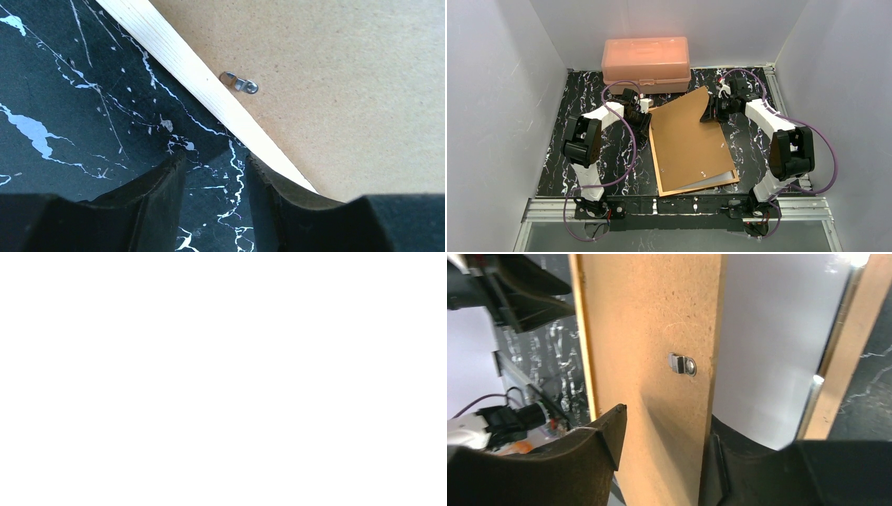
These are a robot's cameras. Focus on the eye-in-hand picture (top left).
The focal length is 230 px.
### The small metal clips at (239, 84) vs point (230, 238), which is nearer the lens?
The small metal clips at (239, 84), by the look of it.

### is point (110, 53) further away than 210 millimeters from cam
nope

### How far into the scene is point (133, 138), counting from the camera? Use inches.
Its depth is about 5.3 inches.

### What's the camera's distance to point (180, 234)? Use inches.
Around 7.4 inches.

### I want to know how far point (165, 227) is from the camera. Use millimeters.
The depth is 93 millimeters.

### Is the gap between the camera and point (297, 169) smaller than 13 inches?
yep

